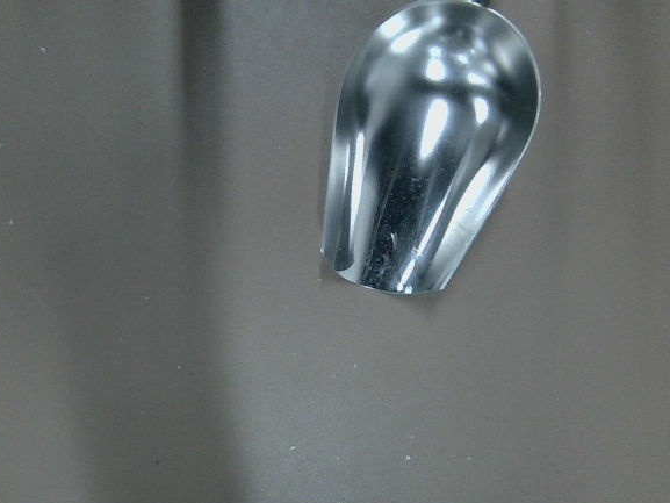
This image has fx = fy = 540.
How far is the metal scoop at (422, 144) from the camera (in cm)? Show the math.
Actual span ~ 9.6 cm
Endpoints: (334, 119), (513, 171)
Span in the image = sqrt((513 - 334)**2 + (171 - 119)**2) = 186 px
Distance from the camera = focal length * actual span / span in the image = 540 * 9.6 / 186 = 27.9 cm
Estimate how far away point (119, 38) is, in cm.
29.3
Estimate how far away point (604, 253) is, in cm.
30.9
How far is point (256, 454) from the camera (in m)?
0.32
